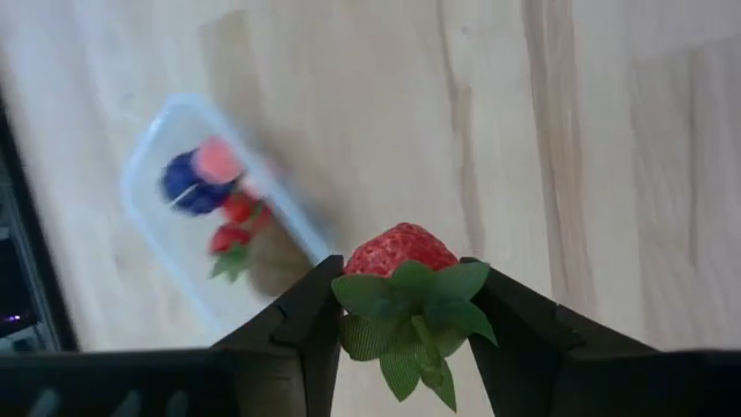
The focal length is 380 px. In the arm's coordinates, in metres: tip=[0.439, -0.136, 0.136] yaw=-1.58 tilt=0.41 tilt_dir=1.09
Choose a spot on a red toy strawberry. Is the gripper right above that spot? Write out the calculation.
Red toy strawberry: pixel (398, 246)
Going straight down, the gripper lands at: (408, 277)
Offset right in the image: about 0.002 m
Offset up in the image: about 0.012 m
Image right, in the arm's axes = (cos(yaw), sin(yaw)) = (cos(-1.58), sin(-1.58)) = (-0.009, -1.000)
Image up, in the arm's axes = (-sin(yaw), cos(yaw)) = (1.000, -0.009)
Move = offset right * image right + offset up * image up = 0.002 * (-0.009, -1.000) + 0.012 * (1.000, -0.009) = (0.012, -0.002) m
Goal = tip + move = (0.439, -0.136) + (0.012, -0.002) = (0.451, -0.138) m
Length of the move = sqrt(0.012^2 + (-0.002)^2) = 0.012 m
Lined up (within 0.02 m)? 0.012 < 0.02, so yes
